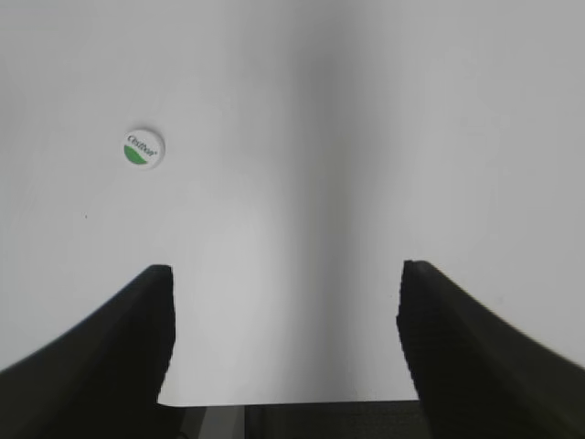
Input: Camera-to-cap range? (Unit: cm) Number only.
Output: 34.9
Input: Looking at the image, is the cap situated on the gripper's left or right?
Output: left
